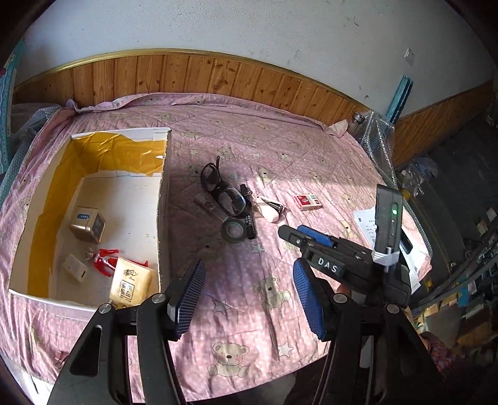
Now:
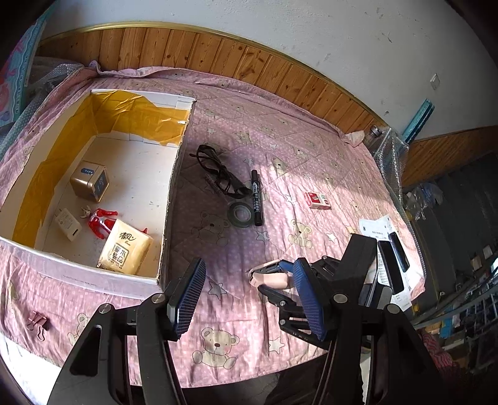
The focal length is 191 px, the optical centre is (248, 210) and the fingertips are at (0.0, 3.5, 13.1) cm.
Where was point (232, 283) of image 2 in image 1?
[234, 298]
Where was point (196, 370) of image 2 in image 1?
[213, 381]
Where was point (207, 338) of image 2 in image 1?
[219, 352]
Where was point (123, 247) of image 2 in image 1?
[129, 283]
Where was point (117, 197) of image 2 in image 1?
[115, 235]
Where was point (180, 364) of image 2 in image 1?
[198, 378]
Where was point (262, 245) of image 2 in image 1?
[258, 257]
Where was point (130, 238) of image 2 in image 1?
[134, 273]
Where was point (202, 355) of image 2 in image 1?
[216, 368]
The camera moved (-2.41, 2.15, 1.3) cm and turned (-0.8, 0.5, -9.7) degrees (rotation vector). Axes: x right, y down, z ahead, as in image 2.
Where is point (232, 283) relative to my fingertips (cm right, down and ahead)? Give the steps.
In image 1: (234, 298)
Lens distortion: too large to triangulate
Estimated depth ≈ 27.8 cm
Right of the camera ≈ -2.6 cm
Down from the camera ≈ 11.1 cm
Offset = (right, down, depth) - fingertips = (-2.6, 11.1, 27.8) - (0.0, 3.5, 13.1) = (-2.6, 7.6, 14.7) cm
Between the fingers? no
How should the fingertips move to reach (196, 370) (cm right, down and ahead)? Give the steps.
In image 1: (213, 381)
Lens distortion: too large to triangulate
Estimated depth ≈ 17.9 cm
Right of the camera ≈ -6.9 cm
Down from the camera ≈ 21.0 cm
Offset = (right, down, depth) - fingertips = (-6.9, 21.0, 17.9) - (0.0, 3.5, 13.1) = (-6.9, 17.5, 4.8) cm
Between the fingers? no
